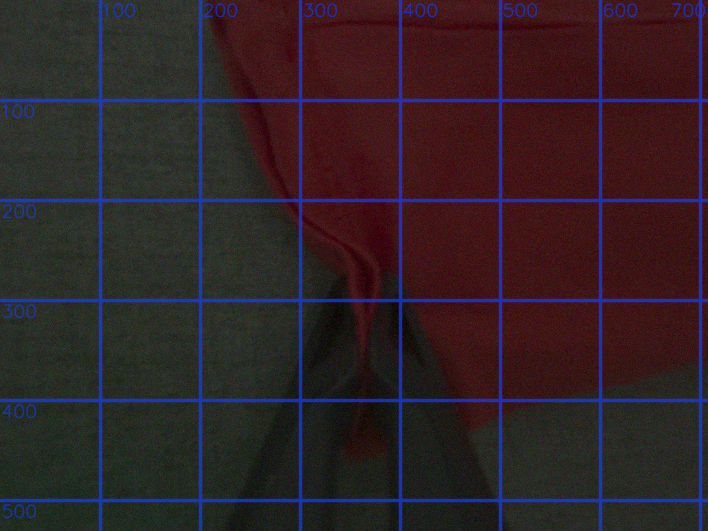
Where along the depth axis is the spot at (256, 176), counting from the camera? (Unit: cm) Approx. 10.1 centimetres
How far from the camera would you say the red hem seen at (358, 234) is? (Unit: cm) Approx. 10.2 centimetres
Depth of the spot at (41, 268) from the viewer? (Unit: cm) Approx. 8.6 centimetres
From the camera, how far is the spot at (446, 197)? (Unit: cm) Approx. 11.0 centimetres
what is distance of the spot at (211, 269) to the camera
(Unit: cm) Approx. 9.4 centimetres
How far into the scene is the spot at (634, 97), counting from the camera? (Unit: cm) Approx. 13.0 centimetres
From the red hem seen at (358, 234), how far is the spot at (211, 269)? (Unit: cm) Approx. 2.9 centimetres
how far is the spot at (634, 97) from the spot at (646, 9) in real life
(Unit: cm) Approx. 3.4 centimetres
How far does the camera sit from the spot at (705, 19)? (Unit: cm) Approx. 14.2 centimetres
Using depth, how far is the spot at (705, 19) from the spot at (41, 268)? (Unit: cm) Approx. 17.7 centimetres
